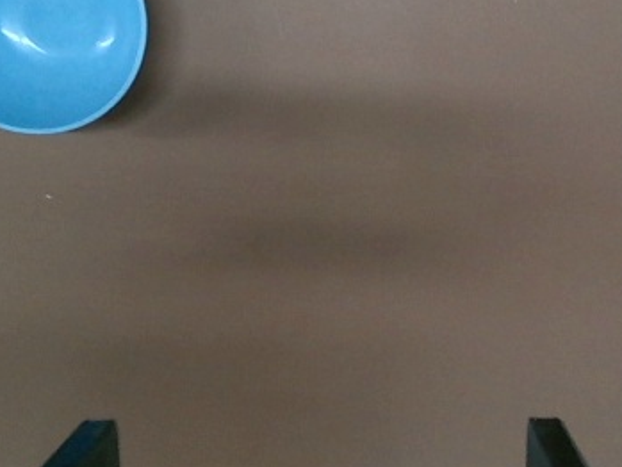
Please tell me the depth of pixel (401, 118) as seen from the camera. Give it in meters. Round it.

0.47 m.

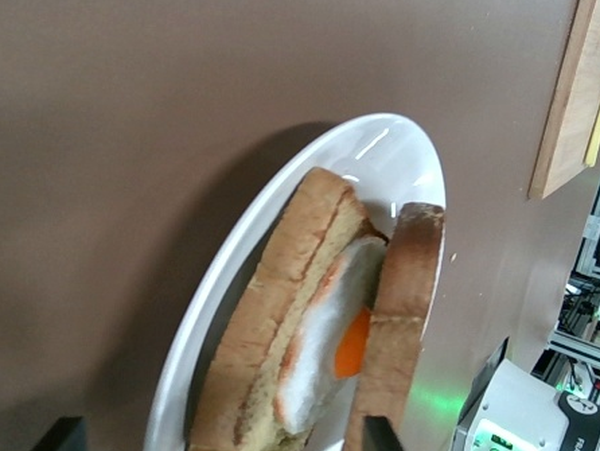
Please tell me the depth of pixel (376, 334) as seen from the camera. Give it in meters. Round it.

0.19 m.

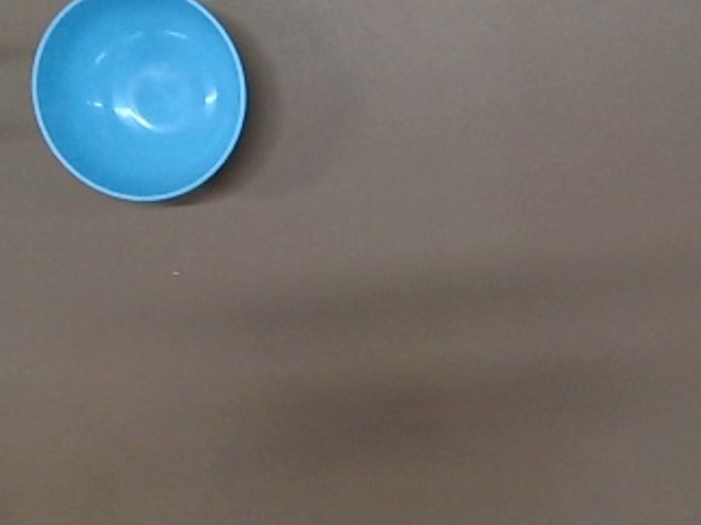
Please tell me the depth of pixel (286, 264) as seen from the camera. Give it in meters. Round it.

0.59 m.

